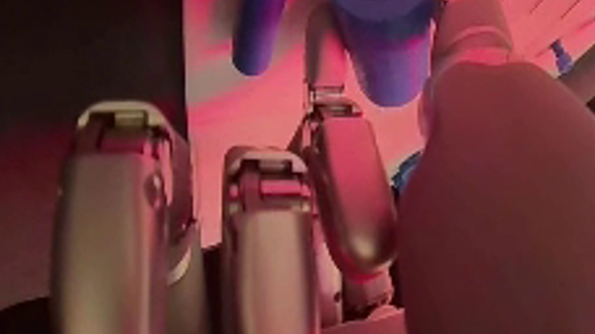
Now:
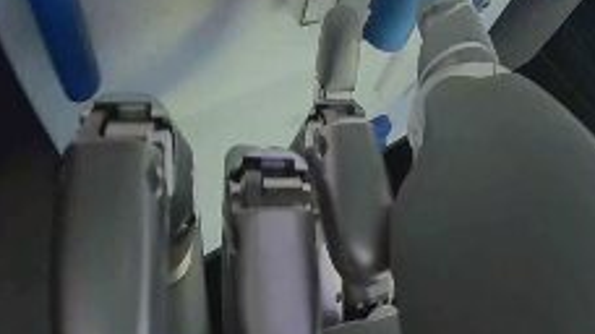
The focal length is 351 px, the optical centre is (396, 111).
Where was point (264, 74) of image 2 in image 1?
hidden
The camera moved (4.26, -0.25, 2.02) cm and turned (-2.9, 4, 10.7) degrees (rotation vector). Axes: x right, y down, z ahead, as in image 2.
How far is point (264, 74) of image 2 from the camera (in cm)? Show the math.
In image 1: hidden, so can't triangulate
Depth ≈ 17.7 cm
